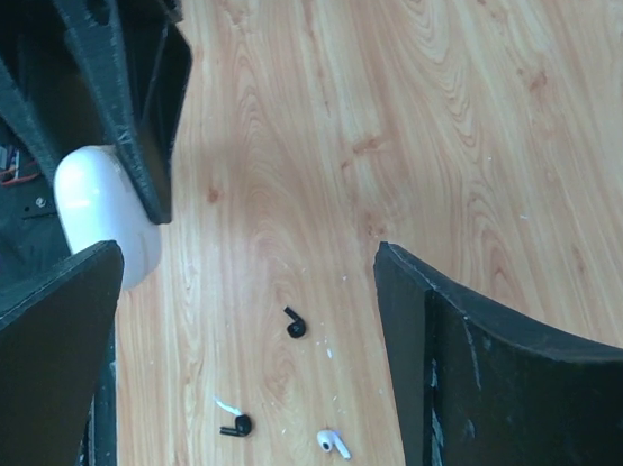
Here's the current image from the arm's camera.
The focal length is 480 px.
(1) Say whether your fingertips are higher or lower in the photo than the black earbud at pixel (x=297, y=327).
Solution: higher
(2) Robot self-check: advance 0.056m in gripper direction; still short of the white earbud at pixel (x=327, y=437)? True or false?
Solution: false
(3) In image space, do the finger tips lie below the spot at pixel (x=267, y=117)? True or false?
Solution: true
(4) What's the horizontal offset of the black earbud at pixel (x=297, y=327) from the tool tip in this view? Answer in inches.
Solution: right: 1.5in
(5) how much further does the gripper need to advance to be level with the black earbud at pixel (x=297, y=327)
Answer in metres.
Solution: approx. 0.114m
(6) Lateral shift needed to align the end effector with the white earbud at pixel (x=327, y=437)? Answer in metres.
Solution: right: 0.063m
